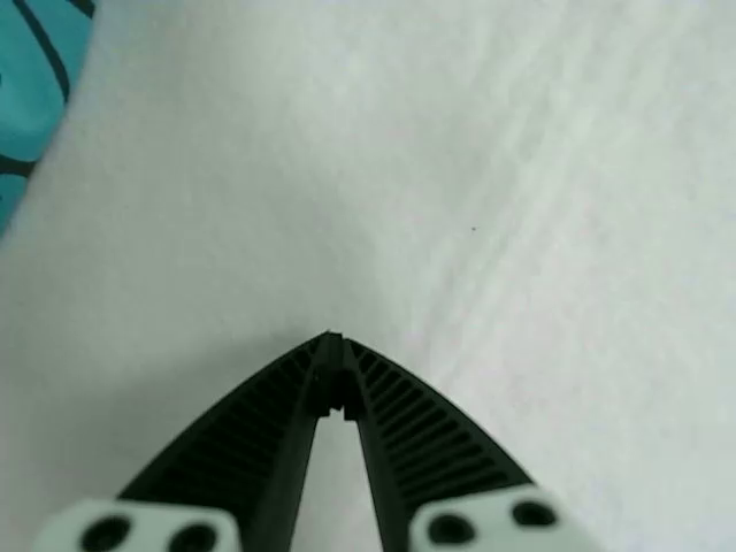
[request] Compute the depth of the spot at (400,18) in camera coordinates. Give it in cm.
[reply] About 12.6 centimetres.
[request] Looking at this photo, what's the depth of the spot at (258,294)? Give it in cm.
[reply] About 13.7 centimetres.
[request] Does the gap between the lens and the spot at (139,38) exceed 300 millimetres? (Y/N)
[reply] N.
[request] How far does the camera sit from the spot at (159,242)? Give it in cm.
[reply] About 13.9 centimetres.
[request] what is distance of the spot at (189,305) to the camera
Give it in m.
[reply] About 0.140 metres.
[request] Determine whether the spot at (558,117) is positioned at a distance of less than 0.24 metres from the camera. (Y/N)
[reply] Y.
